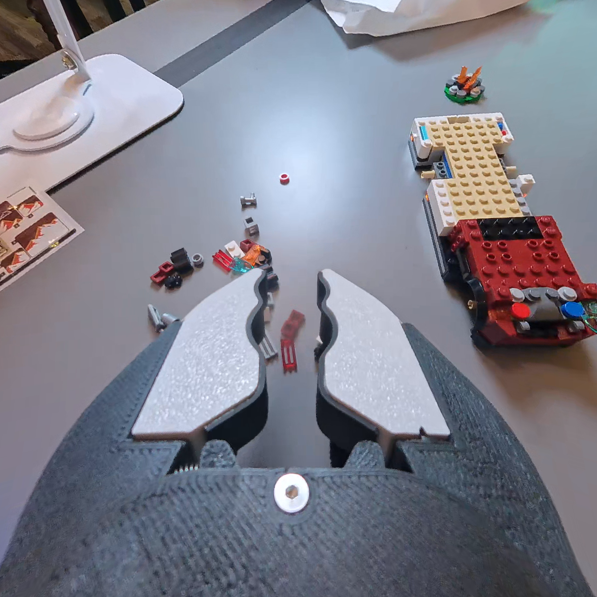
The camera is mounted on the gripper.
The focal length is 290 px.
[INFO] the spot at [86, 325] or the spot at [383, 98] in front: the spot at [86, 325]
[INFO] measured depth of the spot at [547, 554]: 4.8 cm
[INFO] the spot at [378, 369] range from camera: 7.9 cm
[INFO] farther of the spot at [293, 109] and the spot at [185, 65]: the spot at [185, 65]
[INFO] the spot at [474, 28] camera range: 31.4 cm
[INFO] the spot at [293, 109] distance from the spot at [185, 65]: 15.4 cm
